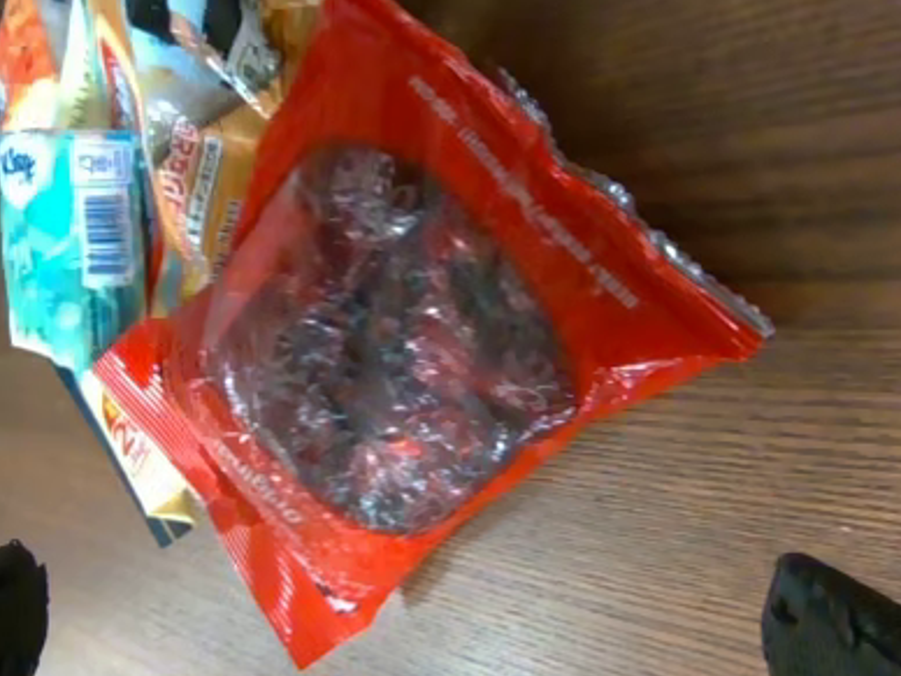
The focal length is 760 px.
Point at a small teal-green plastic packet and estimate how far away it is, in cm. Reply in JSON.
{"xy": [70, 173], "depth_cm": 22.6}
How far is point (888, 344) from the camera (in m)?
0.129
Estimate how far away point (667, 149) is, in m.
0.151
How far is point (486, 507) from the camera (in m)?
0.197
